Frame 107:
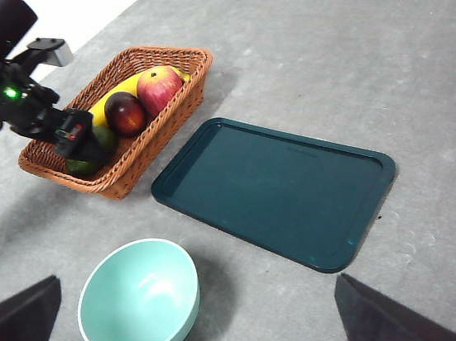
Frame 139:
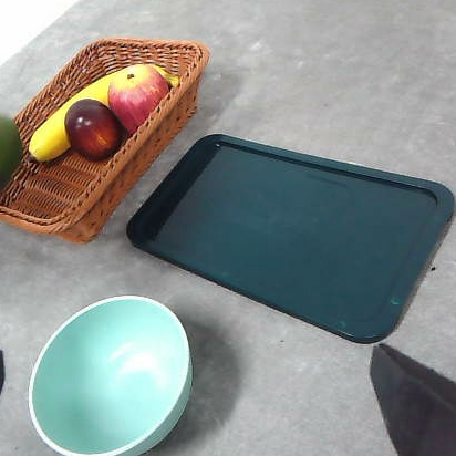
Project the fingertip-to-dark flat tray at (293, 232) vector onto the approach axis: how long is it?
0.309 m.
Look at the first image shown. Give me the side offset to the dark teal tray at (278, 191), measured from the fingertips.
0.095 m to the right.
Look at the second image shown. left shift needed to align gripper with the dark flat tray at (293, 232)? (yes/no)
No.
